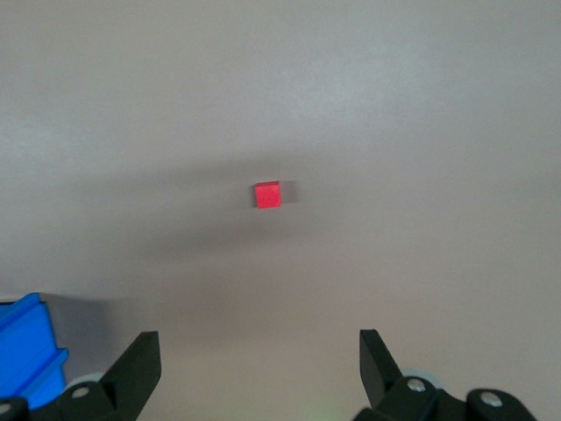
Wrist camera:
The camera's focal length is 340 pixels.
**Could you tell me how far apart pixel (465, 218) and pixel (353, 101) really are?**
263 mm

**For pixel (222, 388) and pixel (239, 119), which is farther from the camera?**
Pixel (222, 388)

**Need the farther of pixel (353, 101) and pixel (350, 351) from the camera.**
Pixel (350, 351)

**Is pixel (358, 261) nearer the camera than pixel (451, 53), or is it the reverse?**
Pixel (451, 53)

**So how far away from us is pixel (465, 218) in this picture?**
546 mm

**What is the true 3D distance from pixel (358, 261) to pixel (451, 53)?**
345 mm

